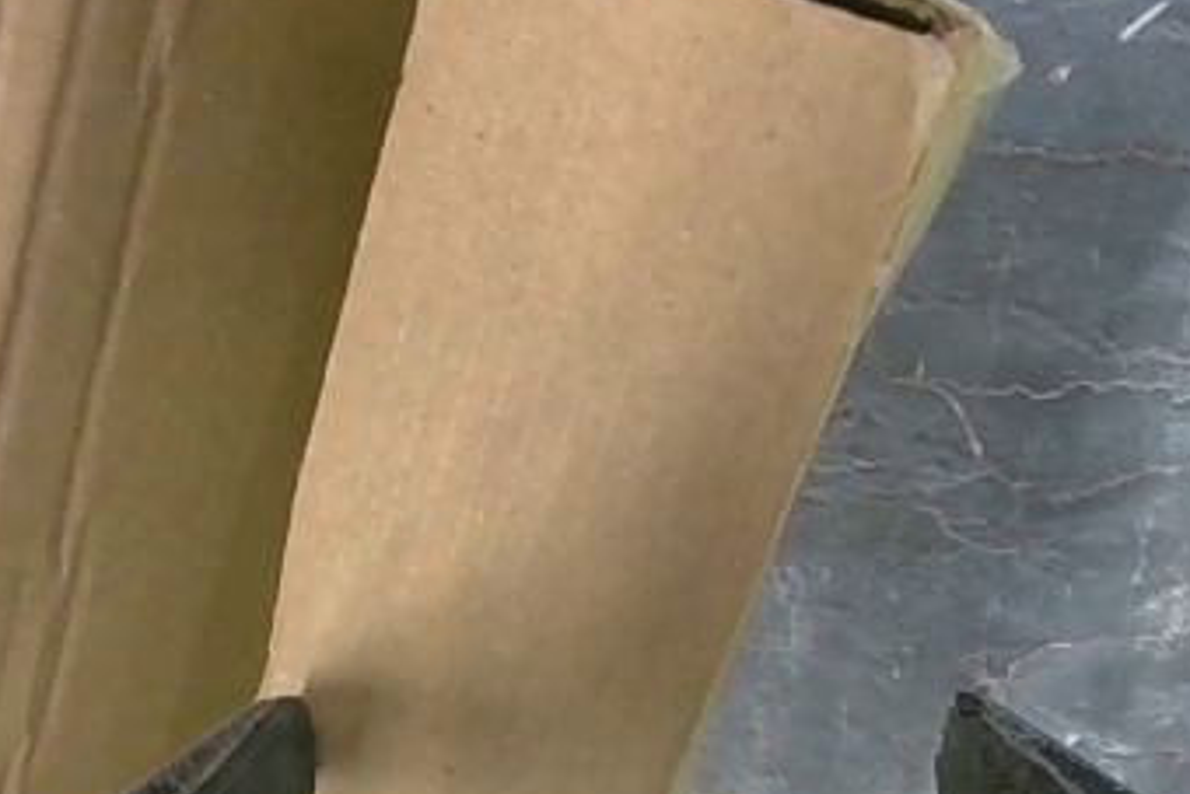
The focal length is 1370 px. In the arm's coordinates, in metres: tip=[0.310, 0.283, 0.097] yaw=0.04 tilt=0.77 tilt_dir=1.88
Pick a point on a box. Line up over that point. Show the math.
Box: pixel (155, 278)
Spot straight below the gripper: (624, 736)
Offset right in the image ≈ -0.048 m
Offset up in the image ≈ 0.050 m
Image right, in the arm's axes = (cos(yaw), sin(yaw)) = (cos(0.04), sin(0.04)) = (0.999, 0.040)
Image up, in the arm's axes = (-sin(yaw), cos(yaw)) = (-0.040, 0.999)
Move = offset right * image right + offset up * image up = -0.048 * (0.999, 0.040) + 0.050 * (-0.040, 0.999) = (-0.050, 0.048) m
New position = tip + move = (0.310, 0.283) + (-0.050, 0.048) = (0.260, 0.331) m
Length of the move = sqrt((-0.050)^2 + 0.048^2) = 0.069 m
Already lined up (within 0.02 m)? 0.069 >= 0.02, so no
